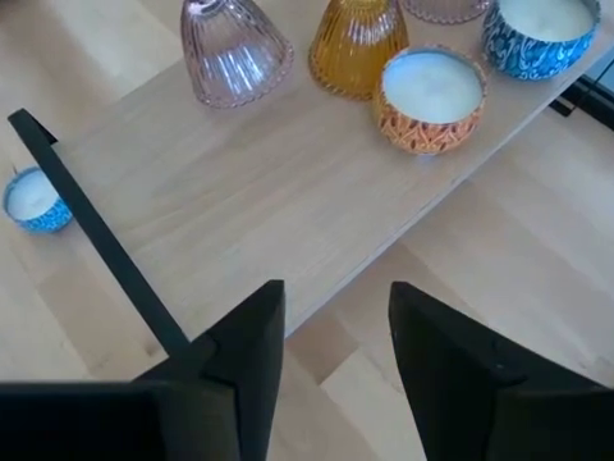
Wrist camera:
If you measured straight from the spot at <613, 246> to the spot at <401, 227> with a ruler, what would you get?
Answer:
roughly 264 millimeters
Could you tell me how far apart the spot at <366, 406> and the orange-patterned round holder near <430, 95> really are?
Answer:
It comes to 243 millimeters.
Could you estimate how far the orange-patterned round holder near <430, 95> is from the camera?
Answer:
Maybe 231 millimeters.
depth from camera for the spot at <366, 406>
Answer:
Roughly 337 millimeters.
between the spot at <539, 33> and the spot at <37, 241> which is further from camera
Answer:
The spot at <37, 241>.
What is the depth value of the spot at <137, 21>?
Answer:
It's 512 millimeters away.
